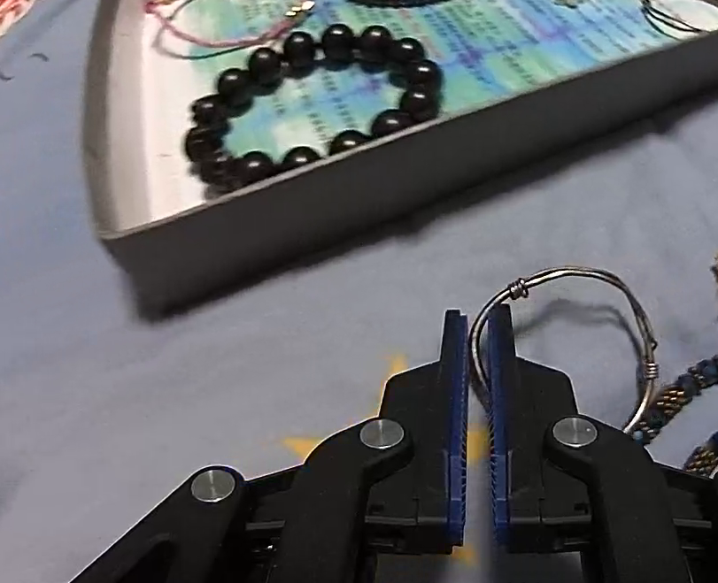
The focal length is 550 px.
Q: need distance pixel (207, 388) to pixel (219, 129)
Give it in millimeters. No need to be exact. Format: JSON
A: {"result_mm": 89}
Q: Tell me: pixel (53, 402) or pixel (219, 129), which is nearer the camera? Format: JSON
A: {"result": "pixel (53, 402)"}
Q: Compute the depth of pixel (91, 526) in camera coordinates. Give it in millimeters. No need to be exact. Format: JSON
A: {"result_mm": 121}
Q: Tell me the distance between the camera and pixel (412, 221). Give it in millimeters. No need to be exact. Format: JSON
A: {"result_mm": 152}
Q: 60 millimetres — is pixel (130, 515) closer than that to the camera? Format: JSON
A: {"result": false}
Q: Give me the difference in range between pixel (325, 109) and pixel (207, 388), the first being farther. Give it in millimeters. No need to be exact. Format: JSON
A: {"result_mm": 44}
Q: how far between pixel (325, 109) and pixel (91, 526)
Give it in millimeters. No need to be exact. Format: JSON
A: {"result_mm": 150}
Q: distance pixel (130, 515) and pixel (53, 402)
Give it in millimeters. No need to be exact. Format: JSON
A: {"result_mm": 41}
